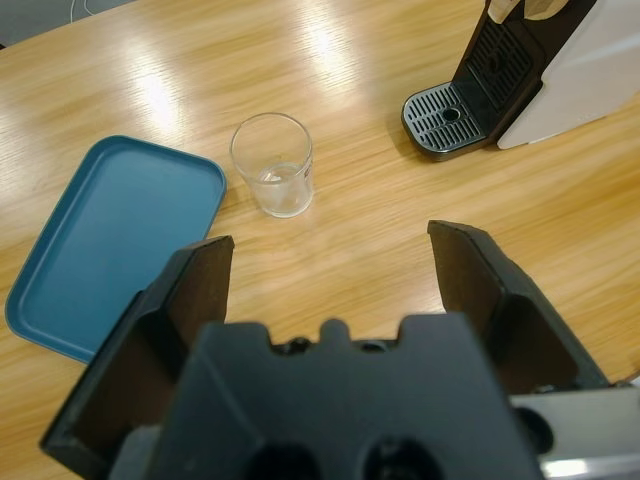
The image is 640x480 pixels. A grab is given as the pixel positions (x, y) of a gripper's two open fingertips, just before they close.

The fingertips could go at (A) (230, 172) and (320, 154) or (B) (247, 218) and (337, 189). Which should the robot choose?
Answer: A

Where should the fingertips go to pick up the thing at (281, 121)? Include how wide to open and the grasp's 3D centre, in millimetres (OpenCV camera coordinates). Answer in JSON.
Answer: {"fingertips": [[229, 170], [319, 147]], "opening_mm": 90, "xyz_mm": [-50, -97, 289]}

